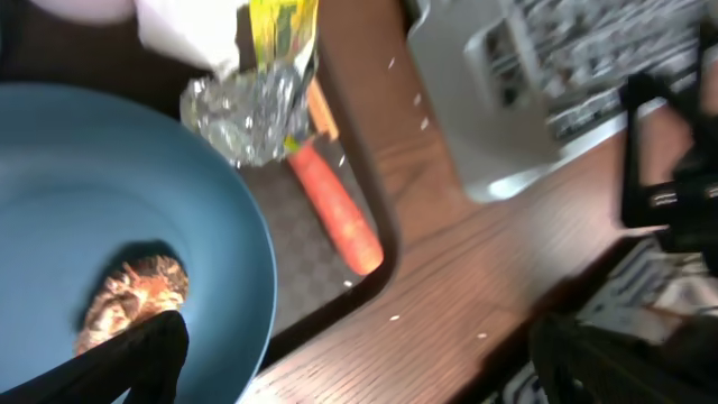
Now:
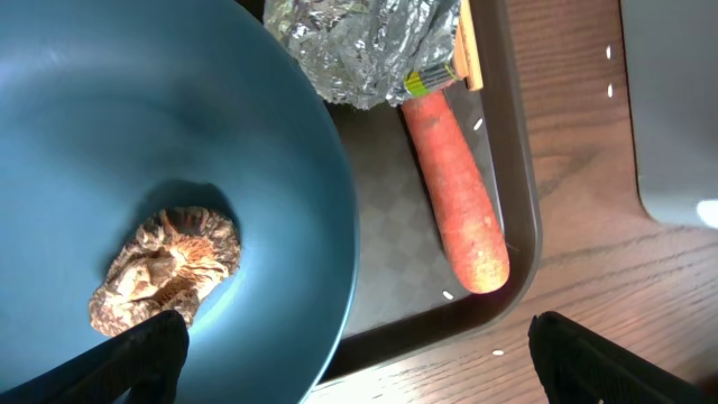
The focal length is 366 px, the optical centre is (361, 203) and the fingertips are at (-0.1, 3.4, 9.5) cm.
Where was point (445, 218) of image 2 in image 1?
[331, 227]
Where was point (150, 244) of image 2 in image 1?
[120, 288]
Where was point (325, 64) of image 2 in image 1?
[228, 140]
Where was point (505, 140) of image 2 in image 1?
[362, 169]
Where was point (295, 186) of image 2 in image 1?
[222, 225]
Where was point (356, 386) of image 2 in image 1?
[294, 366]
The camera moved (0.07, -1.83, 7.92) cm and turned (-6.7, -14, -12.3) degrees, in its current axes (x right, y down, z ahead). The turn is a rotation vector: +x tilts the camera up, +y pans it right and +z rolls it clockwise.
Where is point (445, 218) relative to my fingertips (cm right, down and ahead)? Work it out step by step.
Same point in image 1: (331, 227)
Lens distortion: small
Corrected for the turn = (331, 227) rotated by (6.7, 14, 12.3) degrees = (421, 187)
Shift in y = 187 - 218 = -31 px
Pixels from centre = 187 - 203 = -16 px
Depth = (focal length × move down - pixels from centre × move ahead) / shift = (366 × (-1.83) - (-16) × 7.92) / (-31) = (-669.78 - (-126.72)) / (-31) = -543.06 / (-31) = 17.5 cm
Right of the camera = (x - centre x) × depth / focal length = (445 - 361) × 17.5 / 366 = 4.0 cm
Down from the camera = (y - centre y) × depth / focal length = (218 - 203) × 17.5 / 366 = 0.7 cm
Offset = (right, down, depth) - fingertips = (4.0, 0.7, 17.5) - (-0.1, 3.4, 9.5) = (4.1, -2.7, 8.0) cm
Between the fingers? no
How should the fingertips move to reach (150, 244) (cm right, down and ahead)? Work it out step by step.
Same point in image 1: (120, 288)
Lens distortion: small
Corrected for the turn = (120, 288) rotated by (6.7, 14, 12.3) degrees = (228, 199)
Shift in x = 228 - 150 = 78 px
Pixels from centre = 228 - 361 = -133 px
Depth = (focal length × move right - pixels from centre × move ahead) / shift = (366 × 0.07 - (-133) × 7.92) / 78 = (25.62 - (-1053.36)) / 78 = 1078.98 / 78 = 13.8 cm
Right of the camera = (x - centre x) × depth / focal length = (150 - 361) × 13.8 / 366 = -8.0 cm
Down from the camera = (y - centre y) × depth / focal length = (244 - 203) × 13.8 / 366 = 1.5 cm
Offset = (right, down, depth) - fingertips = (-8.0, 1.5, 13.8) - (-0.1, 3.4, 9.5) = (-7.9, -1.9, 4.3) cm
Between the fingers? no
